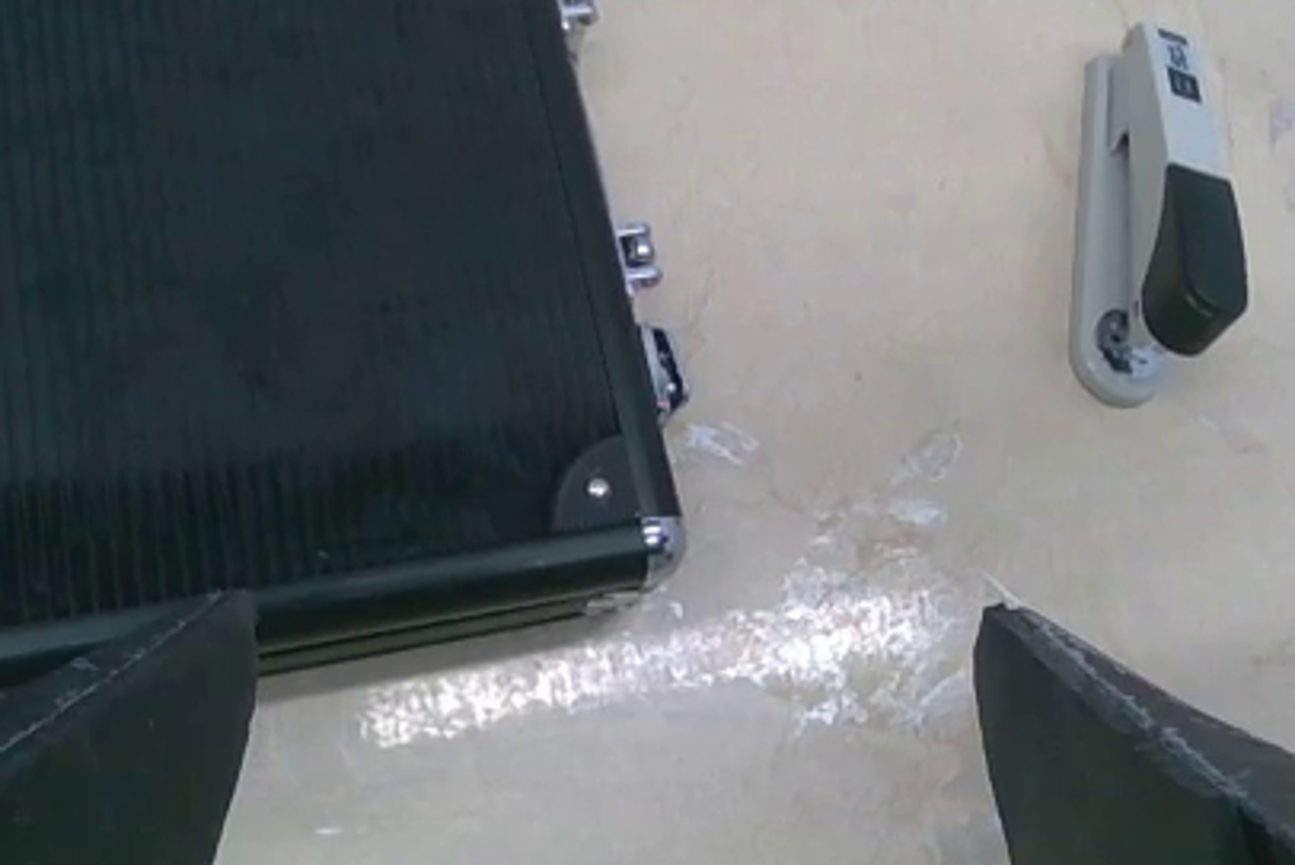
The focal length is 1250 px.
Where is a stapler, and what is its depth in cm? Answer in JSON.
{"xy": [1156, 205], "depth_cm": 43.2}
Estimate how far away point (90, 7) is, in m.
0.337
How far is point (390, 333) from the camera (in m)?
0.328
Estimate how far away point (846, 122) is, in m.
0.467
